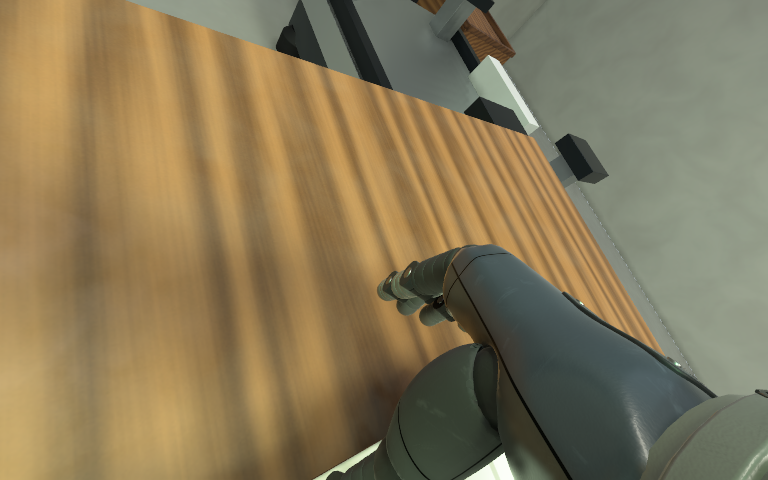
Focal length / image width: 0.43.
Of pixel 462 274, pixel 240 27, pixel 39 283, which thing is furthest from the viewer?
pixel 240 27

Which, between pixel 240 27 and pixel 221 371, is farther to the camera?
pixel 240 27

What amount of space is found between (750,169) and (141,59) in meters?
3.880

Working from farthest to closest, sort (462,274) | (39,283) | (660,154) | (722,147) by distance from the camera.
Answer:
(660,154) > (722,147) > (39,283) > (462,274)

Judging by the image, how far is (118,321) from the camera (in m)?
0.180

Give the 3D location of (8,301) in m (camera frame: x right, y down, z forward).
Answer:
(-0.174, 0.028, 0.160)

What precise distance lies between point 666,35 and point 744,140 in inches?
43.80

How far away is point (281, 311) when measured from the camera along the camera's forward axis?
235 mm

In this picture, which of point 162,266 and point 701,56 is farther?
point 701,56

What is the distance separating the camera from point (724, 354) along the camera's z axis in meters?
2.823

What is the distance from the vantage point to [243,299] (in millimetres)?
224

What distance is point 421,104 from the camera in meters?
0.511

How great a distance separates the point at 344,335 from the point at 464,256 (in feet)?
0.491

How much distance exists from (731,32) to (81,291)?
13.738 feet

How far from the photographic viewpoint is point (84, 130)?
216 mm

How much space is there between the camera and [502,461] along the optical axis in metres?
0.215

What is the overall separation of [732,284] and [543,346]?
12.680 ft

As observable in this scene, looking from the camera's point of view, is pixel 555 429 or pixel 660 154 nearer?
pixel 555 429

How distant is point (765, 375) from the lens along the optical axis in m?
2.658

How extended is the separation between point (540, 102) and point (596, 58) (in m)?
0.618

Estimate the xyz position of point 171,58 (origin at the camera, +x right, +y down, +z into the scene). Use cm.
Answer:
(-17.3, -14.8, 28.2)

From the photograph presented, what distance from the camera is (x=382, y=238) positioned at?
32.6 centimetres

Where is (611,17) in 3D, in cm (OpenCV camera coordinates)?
(217.8, -213.0, 331.6)
